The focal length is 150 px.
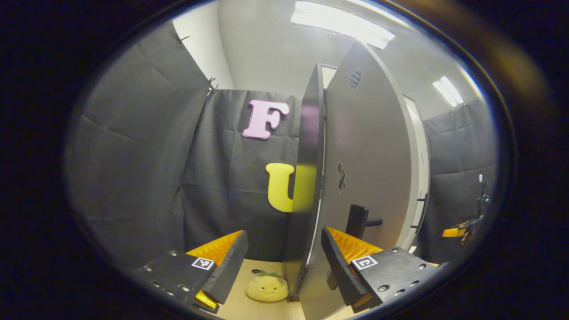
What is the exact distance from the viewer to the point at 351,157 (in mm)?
246

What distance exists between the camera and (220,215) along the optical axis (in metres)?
0.730

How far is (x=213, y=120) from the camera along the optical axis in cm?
87.1

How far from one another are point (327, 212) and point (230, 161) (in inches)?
27.22

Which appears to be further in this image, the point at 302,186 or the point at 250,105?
the point at 250,105

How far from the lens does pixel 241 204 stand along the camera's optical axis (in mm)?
771

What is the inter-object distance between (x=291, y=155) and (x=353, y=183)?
2.182 ft

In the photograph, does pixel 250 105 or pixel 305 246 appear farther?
pixel 250 105

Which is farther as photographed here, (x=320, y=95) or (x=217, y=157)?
(x=217, y=157)

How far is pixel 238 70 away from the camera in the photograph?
1.867 metres

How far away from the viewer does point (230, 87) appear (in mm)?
2118

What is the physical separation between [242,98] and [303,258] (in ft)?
3.720

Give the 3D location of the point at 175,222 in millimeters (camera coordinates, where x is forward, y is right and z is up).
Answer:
(558, -624, -396)

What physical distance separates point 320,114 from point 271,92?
81.1cm

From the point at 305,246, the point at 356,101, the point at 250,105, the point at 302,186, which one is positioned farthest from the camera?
the point at 250,105

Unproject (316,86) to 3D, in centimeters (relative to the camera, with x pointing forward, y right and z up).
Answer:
(43.2, 11.4, 30.7)

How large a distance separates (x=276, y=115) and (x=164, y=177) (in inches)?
33.23

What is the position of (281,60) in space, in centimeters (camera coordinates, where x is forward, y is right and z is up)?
(165.3, -4.3, 177.2)

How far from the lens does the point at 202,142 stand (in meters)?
0.815

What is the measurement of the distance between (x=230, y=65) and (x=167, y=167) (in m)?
2.188

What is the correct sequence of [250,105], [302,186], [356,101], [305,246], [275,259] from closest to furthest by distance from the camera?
[356,101] → [305,246] → [302,186] → [275,259] → [250,105]

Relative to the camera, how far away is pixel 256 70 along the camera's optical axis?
6.217 ft

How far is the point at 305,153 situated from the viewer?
50.3 centimetres
